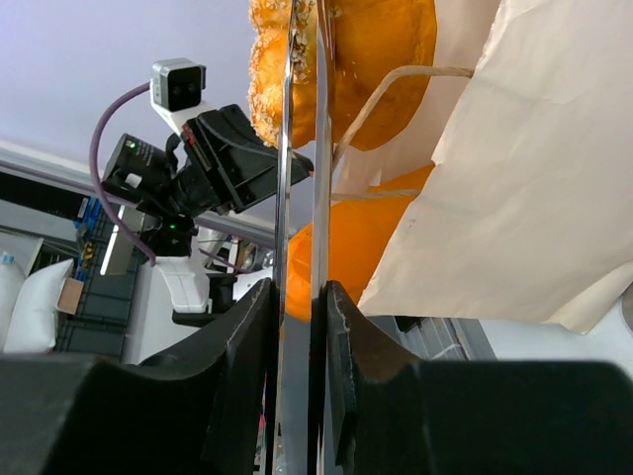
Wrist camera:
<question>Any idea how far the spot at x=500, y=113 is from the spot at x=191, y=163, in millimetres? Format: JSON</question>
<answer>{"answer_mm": 281}</answer>
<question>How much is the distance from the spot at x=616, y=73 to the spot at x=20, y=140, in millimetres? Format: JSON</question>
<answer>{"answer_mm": 889}</answer>
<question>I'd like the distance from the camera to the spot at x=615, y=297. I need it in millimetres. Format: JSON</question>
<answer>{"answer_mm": 375}</answer>
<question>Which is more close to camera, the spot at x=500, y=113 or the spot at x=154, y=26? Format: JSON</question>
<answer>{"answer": "spot at x=500, y=113"}</answer>
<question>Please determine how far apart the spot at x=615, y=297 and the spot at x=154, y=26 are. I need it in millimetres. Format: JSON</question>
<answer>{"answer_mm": 717}</answer>
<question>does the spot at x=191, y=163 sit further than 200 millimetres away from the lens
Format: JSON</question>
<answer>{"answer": true}</answer>
